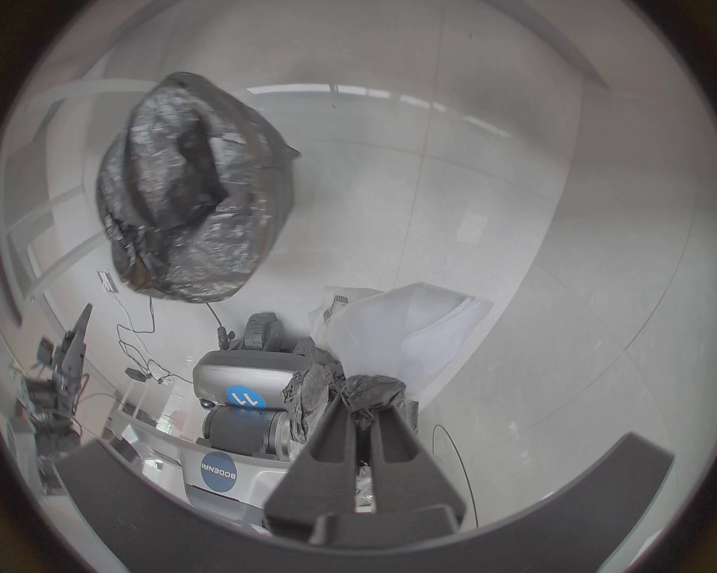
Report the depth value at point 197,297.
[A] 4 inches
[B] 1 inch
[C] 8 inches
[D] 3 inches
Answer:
[C]
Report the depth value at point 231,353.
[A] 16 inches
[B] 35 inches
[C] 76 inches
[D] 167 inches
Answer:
[A]
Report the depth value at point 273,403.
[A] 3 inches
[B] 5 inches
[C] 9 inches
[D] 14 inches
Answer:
[D]
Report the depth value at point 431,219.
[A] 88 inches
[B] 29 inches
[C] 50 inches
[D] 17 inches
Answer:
[D]
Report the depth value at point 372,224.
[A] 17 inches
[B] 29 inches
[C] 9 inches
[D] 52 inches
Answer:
[A]
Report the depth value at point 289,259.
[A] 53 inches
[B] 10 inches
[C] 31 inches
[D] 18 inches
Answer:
[D]
